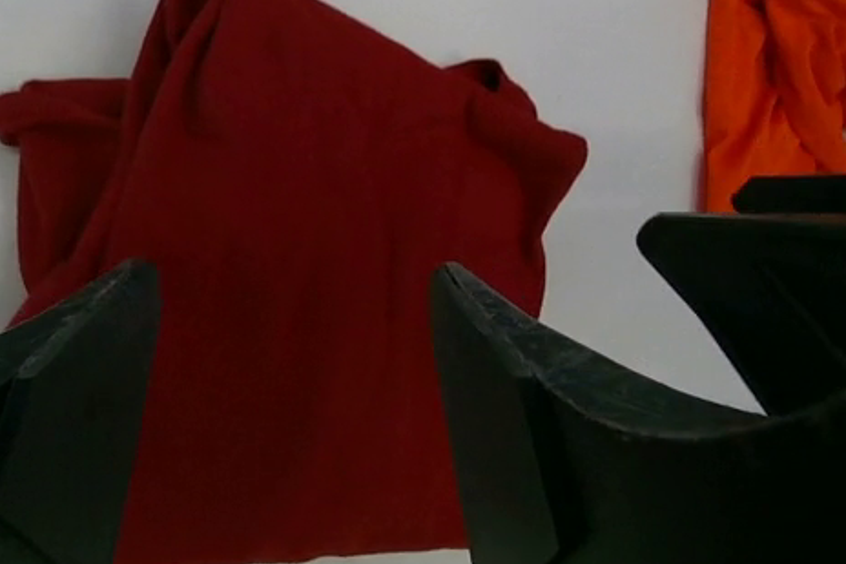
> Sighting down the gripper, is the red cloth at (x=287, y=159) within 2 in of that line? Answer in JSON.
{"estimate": false}
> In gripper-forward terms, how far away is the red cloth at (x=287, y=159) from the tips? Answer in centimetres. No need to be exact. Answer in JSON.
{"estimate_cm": 10}
